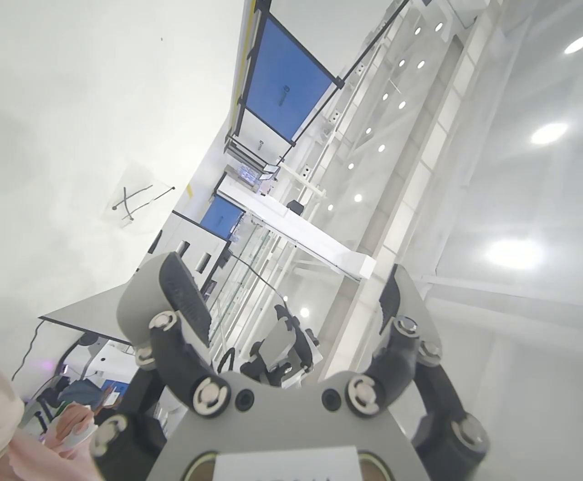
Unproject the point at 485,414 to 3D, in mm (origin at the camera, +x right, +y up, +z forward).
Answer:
(2479, -2025, 2475)

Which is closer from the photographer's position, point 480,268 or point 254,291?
point 480,268

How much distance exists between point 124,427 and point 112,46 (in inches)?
10.85

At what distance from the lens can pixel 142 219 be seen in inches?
17.30

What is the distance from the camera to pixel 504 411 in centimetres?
233.8

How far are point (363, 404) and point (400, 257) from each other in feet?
15.300

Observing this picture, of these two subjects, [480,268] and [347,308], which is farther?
[347,308]

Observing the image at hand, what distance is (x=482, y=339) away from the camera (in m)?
2.786

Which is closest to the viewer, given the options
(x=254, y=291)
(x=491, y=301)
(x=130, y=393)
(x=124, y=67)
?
(x=130, y=393)

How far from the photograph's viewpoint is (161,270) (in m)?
0.084

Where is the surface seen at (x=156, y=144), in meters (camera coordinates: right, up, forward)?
(-0.217, 0.181, 0.333)

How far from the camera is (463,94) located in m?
4.088

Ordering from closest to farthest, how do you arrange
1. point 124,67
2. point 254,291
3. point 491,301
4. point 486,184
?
point 124,67 → point 491,301 → point 486,184 → point 254,291

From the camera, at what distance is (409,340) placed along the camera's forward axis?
7.6 cm

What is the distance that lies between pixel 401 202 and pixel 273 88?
304.2cm

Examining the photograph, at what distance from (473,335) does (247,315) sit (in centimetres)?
441.9

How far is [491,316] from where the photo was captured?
2.786 meters

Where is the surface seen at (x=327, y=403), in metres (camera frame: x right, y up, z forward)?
(0.011, -0.045, 0.061)

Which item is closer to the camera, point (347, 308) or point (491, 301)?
point (491, 301)

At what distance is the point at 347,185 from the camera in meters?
5.360

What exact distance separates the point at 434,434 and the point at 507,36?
7065mm

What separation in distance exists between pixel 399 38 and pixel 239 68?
4960 millimetres

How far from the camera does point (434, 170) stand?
4.171 metres
